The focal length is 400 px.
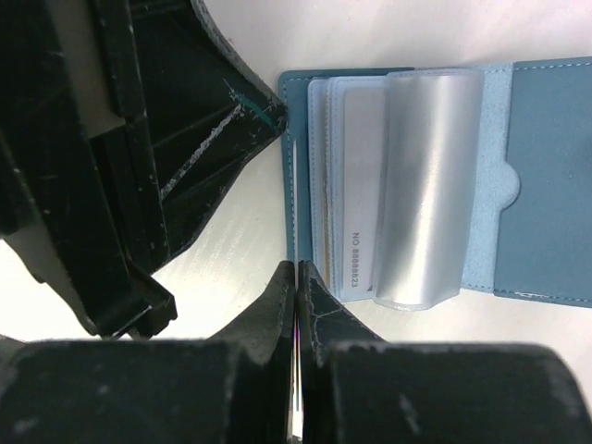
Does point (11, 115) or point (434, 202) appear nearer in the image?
point (11, 115)

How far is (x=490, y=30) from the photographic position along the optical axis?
0.558ft

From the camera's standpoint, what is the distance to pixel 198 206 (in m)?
0.122

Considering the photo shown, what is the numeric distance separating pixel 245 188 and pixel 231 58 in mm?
69

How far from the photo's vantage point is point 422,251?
6.39 inches

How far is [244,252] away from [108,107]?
120mm

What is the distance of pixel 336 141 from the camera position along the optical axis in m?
0.153

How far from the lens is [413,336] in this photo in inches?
8.08

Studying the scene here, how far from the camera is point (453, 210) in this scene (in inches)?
6.40

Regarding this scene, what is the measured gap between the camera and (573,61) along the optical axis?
0.154m

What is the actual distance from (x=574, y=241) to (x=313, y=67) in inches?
5.26

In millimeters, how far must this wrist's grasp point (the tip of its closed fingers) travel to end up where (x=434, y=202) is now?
61

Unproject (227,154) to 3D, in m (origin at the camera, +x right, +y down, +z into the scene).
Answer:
(-0.022, -0.022, 0.131)

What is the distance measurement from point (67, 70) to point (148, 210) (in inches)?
1.63

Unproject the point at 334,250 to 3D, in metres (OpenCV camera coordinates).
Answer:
(0.016, 0.012, 0.165)

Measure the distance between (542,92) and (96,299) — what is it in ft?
0.569

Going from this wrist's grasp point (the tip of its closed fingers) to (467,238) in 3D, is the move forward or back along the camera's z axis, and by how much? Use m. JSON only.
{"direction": "forward", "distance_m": 0.028}

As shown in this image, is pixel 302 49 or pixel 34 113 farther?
pixel 302 49

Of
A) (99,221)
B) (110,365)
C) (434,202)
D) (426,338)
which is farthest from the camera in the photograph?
(426,338)

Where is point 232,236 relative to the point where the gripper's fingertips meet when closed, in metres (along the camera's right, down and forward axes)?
(-0.028, -0.011, 0.025)

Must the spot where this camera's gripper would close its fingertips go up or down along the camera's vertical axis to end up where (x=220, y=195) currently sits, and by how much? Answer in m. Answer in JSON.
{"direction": "up", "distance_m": 0.026}

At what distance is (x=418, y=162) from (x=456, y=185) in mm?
20

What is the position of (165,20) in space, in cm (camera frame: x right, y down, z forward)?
(-2.8, -4.3, 8.6)

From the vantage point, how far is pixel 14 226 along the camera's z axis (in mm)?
69

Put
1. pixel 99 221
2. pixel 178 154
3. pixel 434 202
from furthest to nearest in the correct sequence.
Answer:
1. pixel 434 202
2. pixel 178 154
3. pixel 99 221

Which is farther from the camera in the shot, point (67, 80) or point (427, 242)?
point (427, 242)

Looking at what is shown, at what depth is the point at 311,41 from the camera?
159 millimetres
